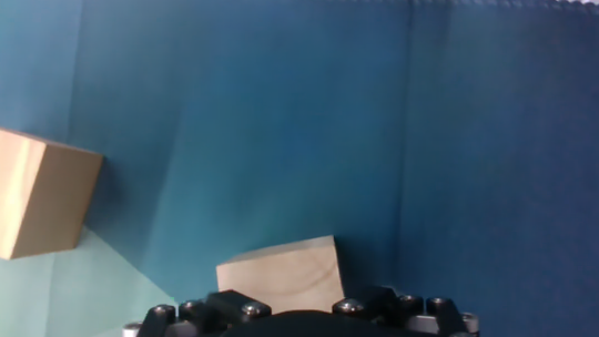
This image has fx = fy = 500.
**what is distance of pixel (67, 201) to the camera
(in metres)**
0.286 metres

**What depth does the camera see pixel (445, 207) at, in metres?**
0.295 metres

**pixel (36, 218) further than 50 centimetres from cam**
no

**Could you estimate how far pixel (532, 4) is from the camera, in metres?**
0.300 metres

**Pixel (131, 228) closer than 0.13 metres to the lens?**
no

